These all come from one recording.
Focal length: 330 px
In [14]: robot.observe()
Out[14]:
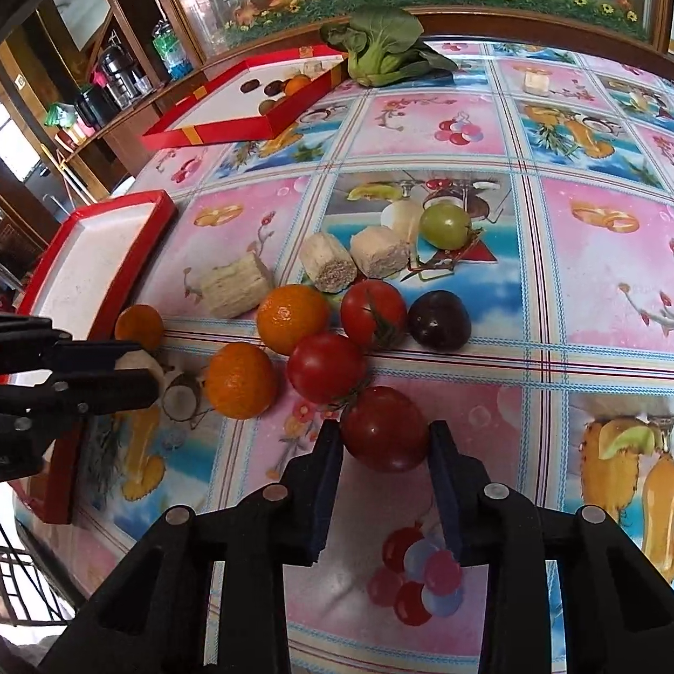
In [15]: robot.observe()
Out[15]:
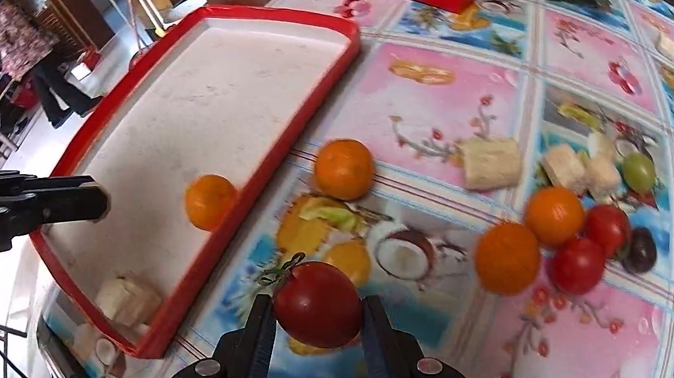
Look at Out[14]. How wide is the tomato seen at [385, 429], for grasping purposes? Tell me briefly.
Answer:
Something like 31 mm.
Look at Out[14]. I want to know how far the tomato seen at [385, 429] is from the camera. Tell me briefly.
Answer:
About 104 mm.
